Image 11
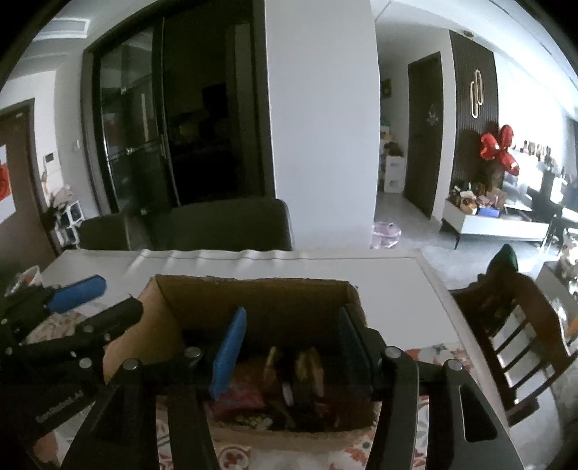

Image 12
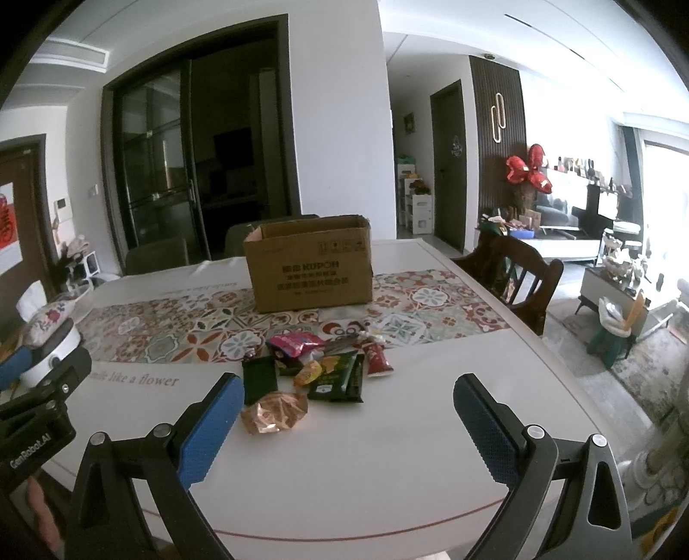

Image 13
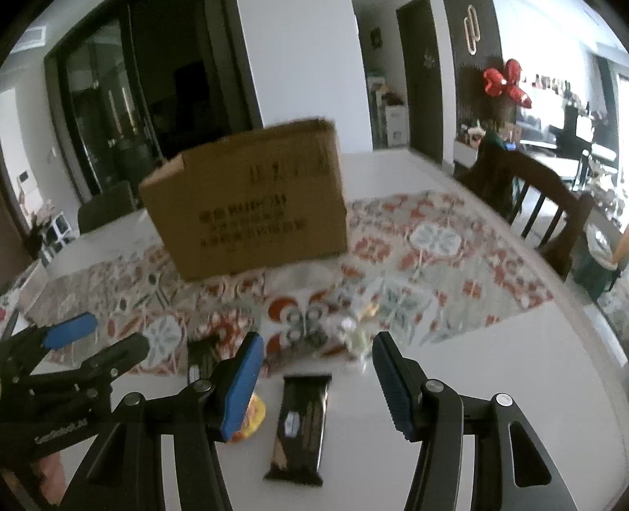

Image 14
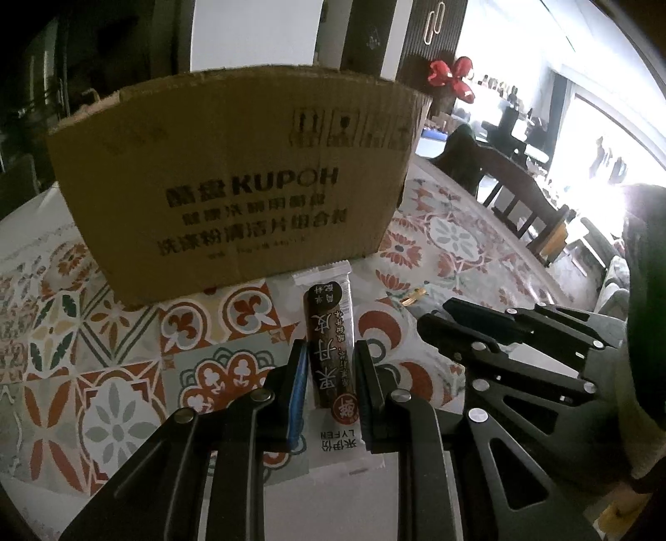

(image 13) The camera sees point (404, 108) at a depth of 2885 mm.
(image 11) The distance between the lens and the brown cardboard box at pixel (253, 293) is 229 mm.
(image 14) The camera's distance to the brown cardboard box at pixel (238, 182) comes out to 129 mm.
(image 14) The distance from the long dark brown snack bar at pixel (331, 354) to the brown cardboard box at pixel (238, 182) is 104 mm.
